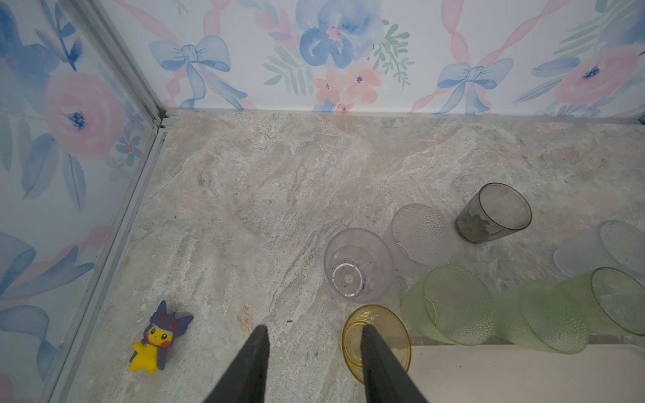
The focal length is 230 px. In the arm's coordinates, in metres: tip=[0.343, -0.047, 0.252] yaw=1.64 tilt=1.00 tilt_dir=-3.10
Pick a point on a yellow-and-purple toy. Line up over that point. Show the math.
Yellow-and-purple toy: at (157, 338)
Going straight down, the gripper lands at: (309, 346)
Offset right in the image ≈ -0.185 m
Offset up in the image ≈ 0.010 m
Image right, in the arm's axes = (cos(yaw), sin(yaw)) = (cos(1.64), sin(1.64)) = (-0.069, 0.998)
Image up, in the arm's axes = (-sin(yaw), cos(yaw)) = (-0.998, -0.069)
Move = offset right × image right + offset up × image up = -0.185 × (-0.069, 0.998) + 0.010 × (-0.998, -0.069) = (0.003, -0.185) m
New position = tip + move = (0.343, -0.047) + (0.003, -0.185) = (0.346, -0.232) m
Distance to move = √(0.003² + (-0.185)²) = 0.185 m
Lined up before moving (within 0.02 m)? 0.185 ≥ 0.02, so no
